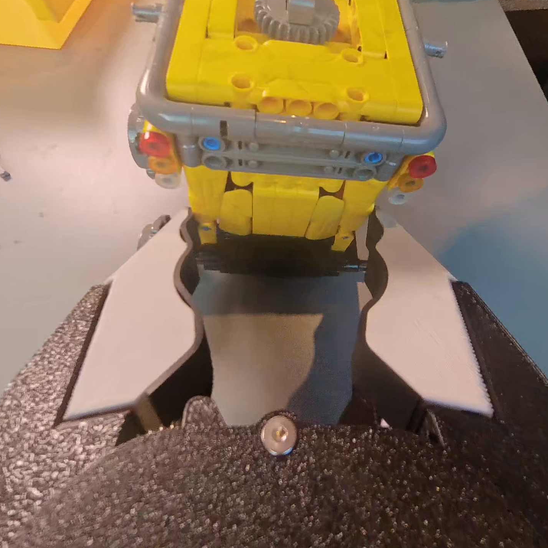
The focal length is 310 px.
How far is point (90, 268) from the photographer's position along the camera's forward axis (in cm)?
17.9

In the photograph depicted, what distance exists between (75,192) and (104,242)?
0.042 meters

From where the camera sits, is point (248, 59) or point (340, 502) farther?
point (248, 59)

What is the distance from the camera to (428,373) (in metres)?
0.068

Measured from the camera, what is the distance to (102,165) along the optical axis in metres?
0.201

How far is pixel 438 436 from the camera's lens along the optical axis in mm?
59

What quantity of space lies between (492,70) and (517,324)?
20.9cm

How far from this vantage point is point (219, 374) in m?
0.160

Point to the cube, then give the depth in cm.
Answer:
(287,78), 7.7 cm

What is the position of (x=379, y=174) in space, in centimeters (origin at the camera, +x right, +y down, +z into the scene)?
(3.4, -3.3, 9.4)

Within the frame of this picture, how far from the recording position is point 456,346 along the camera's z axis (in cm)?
7.2

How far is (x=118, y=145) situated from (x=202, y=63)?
0.527 ft

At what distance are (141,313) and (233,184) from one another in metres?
0.051

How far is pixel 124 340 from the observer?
0.077 m

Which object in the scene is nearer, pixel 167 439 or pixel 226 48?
pixel 167 439

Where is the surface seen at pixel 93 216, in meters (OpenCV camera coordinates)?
(-0.109, -0.037, 0.189)

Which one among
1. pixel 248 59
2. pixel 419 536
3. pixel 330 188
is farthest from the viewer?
pixel 330 188

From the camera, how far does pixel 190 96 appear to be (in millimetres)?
76
